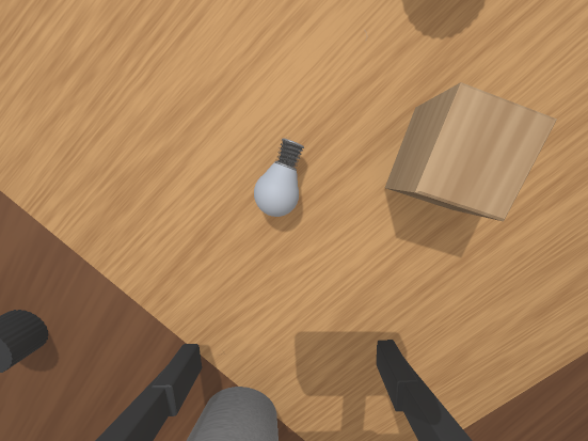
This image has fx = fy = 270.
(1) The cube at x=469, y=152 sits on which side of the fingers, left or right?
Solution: right
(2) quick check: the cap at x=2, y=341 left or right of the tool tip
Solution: left
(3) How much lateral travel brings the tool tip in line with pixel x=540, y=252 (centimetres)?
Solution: 15.2 centimetres right
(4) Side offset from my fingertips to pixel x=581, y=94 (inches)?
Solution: 6.0 inches right
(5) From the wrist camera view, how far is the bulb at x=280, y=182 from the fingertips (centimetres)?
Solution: about 10.2 centimetres
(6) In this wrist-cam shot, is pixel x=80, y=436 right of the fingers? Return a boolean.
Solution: false
